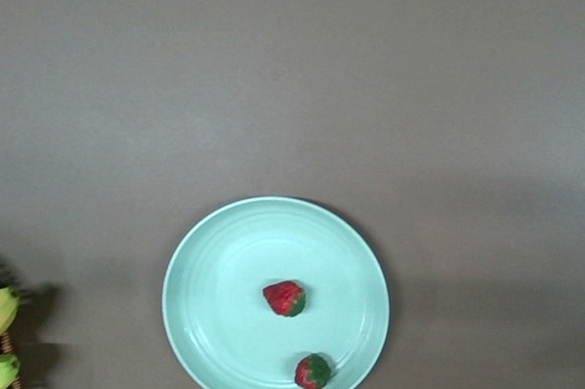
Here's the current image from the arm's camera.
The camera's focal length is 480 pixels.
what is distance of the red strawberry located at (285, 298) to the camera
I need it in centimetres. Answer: 40.8 cm from the camera.
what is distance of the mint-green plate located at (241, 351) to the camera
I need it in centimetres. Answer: 44.8 cm from the camera.
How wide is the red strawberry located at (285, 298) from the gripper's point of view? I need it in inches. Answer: Best guess: 1.2 in.
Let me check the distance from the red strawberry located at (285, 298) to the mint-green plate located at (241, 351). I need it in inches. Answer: roughly 3.2 in
